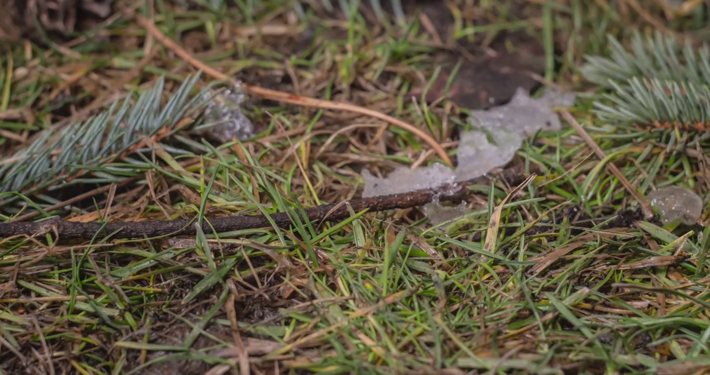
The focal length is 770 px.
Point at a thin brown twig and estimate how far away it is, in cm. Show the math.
Location: (288, 96)
Edge pixels: (134, 15), (449, 158)
Size in pixels = √((449 - 134)² + (158 - 15)²) = 346 px
True size ≈ 12.7 cm
Distance from the camera = focal length · true size / size in pixels = 770 · 12.7 / 346 = 28.3 cm
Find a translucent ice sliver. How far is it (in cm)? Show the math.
Location: (479, 146)
Edge pixels: (364, 197), (573, 95)
Size in pixels = √((573 - 364)² + (197 - 95)²) = 233 px
True size ≈ 8.2 cm
Distance from the camera = focal length · true size / size in pixels = 770 · 8.2 / 233 = 27.1 cm
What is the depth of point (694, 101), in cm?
26.0
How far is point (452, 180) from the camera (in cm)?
25.8
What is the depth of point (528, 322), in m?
0.219
